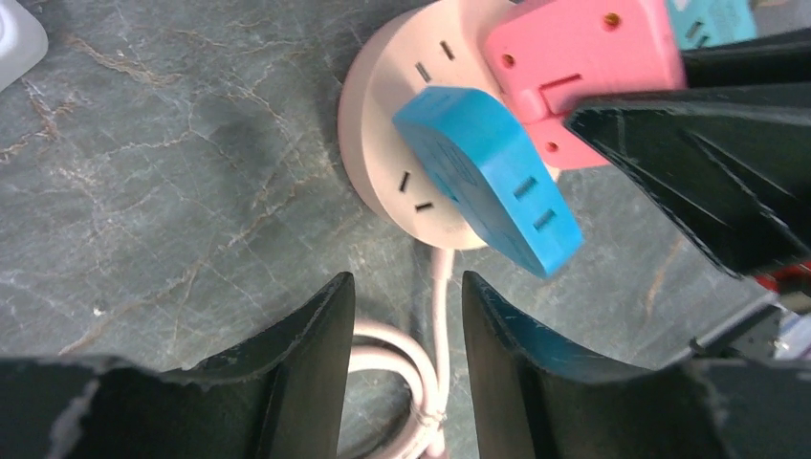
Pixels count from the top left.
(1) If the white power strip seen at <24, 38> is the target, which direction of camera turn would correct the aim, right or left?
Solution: left
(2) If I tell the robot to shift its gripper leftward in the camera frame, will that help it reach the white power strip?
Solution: yes
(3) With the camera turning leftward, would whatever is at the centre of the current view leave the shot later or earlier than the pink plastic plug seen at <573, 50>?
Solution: later
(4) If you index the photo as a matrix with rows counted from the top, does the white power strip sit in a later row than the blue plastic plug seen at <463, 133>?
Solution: no
